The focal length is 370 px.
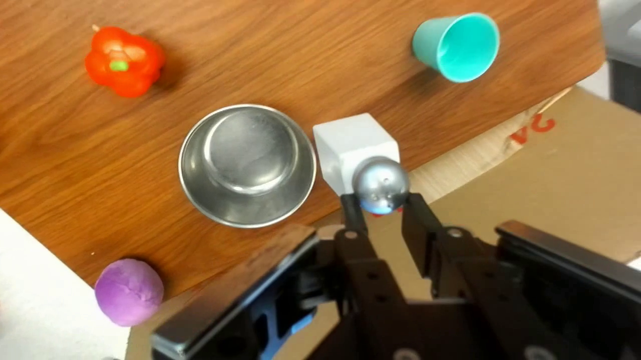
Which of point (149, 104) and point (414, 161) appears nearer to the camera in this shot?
point (149, 104)

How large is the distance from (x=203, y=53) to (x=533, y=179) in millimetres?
321

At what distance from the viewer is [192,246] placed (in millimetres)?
398

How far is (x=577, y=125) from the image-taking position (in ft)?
1.180

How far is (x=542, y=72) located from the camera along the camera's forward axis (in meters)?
0.362

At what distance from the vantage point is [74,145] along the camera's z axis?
1.101ft

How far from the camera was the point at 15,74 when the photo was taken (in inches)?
11.99

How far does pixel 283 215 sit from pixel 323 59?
0.146m

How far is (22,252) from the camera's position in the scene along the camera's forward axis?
1.105 m

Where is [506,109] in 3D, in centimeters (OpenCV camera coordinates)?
(18.9, -7.4, 37.6)

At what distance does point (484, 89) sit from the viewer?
36.2 centimetres

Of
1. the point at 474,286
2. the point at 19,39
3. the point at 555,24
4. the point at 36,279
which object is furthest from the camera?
the point at 36,279

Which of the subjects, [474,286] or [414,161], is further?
[414,161]

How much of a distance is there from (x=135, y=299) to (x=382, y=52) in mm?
337

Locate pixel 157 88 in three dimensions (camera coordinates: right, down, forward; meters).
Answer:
(-0.144, -0.082, 0.323)

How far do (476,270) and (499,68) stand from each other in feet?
1.034

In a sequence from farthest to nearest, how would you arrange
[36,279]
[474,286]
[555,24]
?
[36,279] > [555,24] > [474,286]

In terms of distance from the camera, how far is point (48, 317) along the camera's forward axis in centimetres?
121.4

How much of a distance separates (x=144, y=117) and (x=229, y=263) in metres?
0.181

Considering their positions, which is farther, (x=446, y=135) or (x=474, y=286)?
(x=446, y=135)

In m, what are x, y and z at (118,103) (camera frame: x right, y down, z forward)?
(-0.180, -0.069, 0.325)

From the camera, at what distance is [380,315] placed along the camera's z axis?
8.2cm

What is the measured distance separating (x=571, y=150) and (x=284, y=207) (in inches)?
10.82
